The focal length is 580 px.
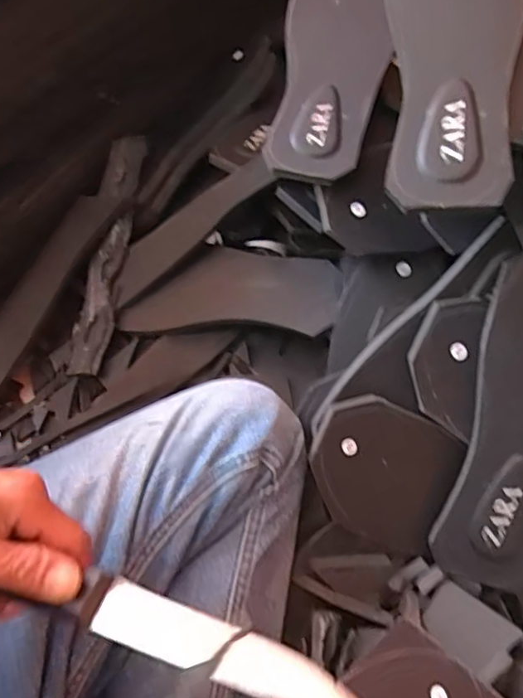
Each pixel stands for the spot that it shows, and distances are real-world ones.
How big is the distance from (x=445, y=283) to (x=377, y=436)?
126mm

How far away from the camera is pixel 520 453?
0.415 m

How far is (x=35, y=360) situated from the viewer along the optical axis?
58.0 cm

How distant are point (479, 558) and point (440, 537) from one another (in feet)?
0.101

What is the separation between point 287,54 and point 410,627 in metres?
0.467

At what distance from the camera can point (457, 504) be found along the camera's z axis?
431mm

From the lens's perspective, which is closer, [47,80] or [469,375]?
[469,375]

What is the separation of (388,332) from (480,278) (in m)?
0.078

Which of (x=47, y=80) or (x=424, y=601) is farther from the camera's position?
(x=47, y=80)

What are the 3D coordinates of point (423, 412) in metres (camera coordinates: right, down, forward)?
(0.122, 0.048, 0.430)

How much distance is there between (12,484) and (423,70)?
14.52 inches

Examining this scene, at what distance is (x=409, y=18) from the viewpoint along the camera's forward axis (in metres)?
0.409

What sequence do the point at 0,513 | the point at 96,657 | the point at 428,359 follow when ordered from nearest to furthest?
the point at 0,513 < the point at 96,657 < the point at 428,359

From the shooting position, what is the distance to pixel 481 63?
0.388m

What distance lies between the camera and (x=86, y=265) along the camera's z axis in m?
0.599

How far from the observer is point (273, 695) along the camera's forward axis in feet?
0.863

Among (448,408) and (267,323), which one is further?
(267,323)

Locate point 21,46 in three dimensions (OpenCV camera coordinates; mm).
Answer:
(-208, -262, 502)

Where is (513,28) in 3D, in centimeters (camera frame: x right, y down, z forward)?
(17.5, -22.3, 38.9)

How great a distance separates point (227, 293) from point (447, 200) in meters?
0.248

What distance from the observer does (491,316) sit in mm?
412

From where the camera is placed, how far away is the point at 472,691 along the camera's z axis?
377 millimetres

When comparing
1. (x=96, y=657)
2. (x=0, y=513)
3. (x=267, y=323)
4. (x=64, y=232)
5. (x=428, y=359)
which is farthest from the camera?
(x=64, y=232)
